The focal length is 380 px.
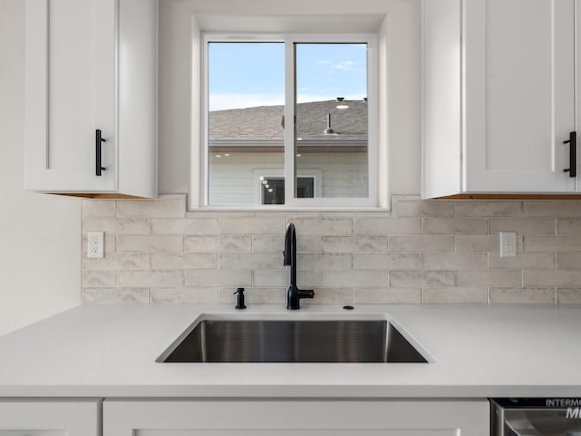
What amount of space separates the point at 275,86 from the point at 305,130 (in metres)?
0.28

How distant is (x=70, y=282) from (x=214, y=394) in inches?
45.6

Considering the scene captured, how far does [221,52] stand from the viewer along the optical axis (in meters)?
1.96

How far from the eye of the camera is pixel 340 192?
1910 mm

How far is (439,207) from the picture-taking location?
171cm

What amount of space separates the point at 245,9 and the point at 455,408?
173 cm

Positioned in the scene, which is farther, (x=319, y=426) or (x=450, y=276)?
(x=450, y=276)

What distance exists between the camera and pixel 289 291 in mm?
1606

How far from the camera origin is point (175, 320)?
1.47 m

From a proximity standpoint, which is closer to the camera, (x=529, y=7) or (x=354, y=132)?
(x=529, y=7)

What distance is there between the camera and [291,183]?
188 cm

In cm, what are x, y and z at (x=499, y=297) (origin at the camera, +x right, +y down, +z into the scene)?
(93, 35, 170)

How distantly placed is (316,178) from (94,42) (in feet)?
3.52

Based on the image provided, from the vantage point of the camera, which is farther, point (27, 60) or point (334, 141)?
point (334, 141)

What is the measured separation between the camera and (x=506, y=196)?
1.56 meters

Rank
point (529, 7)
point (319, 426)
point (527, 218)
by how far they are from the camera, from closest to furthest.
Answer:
point (319, 426) < point (529, 7) < point (527, 218)

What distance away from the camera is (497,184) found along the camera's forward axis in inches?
50.4

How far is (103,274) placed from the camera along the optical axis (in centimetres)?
172

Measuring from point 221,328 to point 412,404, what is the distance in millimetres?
866

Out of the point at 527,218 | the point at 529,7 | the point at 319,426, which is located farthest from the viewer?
the point at 527,218

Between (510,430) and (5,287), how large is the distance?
2.00m

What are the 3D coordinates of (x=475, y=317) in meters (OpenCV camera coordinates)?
(0.73, 0.39, 1.51)

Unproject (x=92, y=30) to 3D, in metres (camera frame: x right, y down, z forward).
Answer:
(-0.68, -0.65, 1.33)
